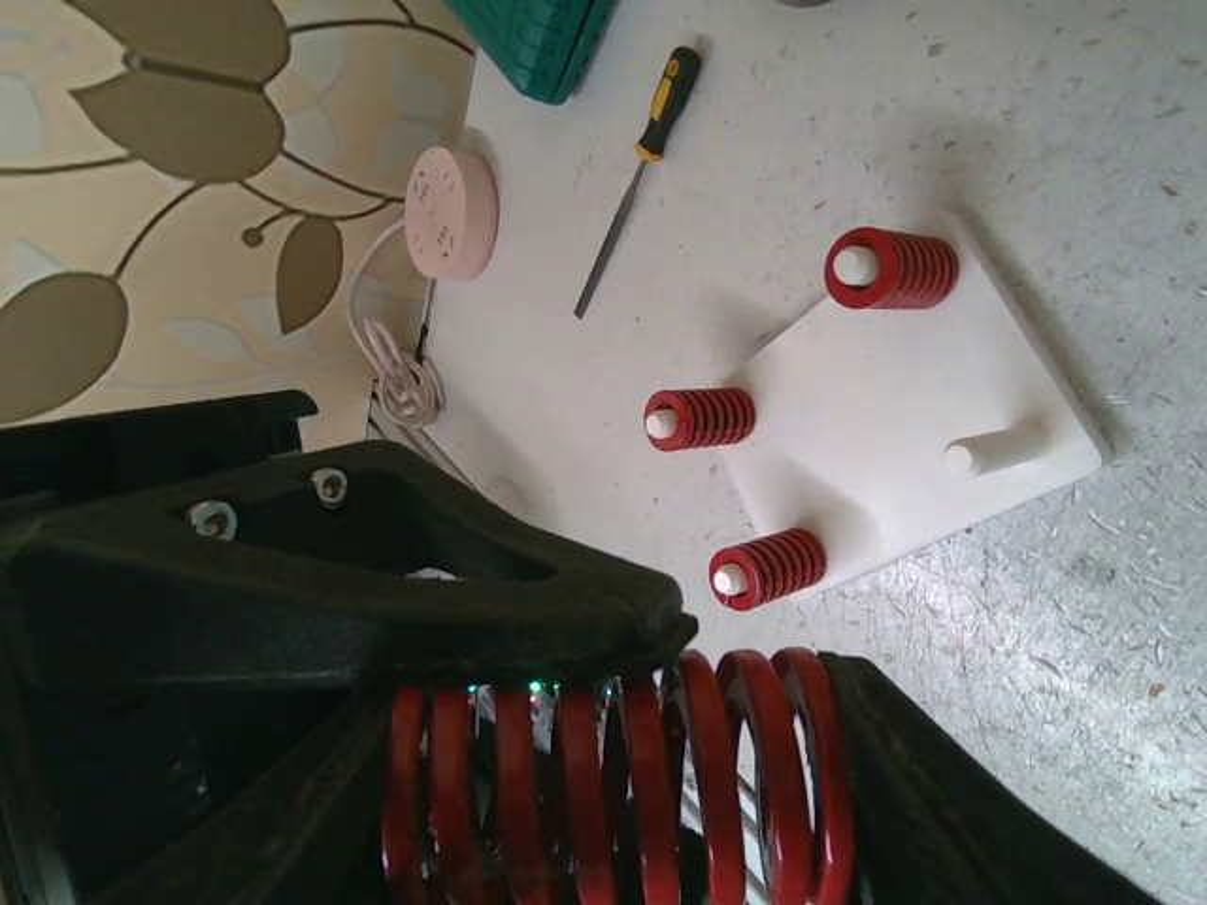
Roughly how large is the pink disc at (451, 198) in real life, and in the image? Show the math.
Real size ≈ 9.3 cm
Opposite edges: (451, 149), (451, 278)
Apparent size = 278 - 149 = 129 px
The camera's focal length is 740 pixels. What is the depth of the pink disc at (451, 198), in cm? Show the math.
Depth = focal length × real size / apparent size = 740 × 9.3 / 129 = 53.3 cm
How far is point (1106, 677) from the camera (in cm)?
27.5
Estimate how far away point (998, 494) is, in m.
0.292
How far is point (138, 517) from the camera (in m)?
0.104
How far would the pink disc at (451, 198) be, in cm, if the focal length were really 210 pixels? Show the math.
Depth = focal length × real size / apparent size = 210 × 9.3 / 129 = 15.1 cm
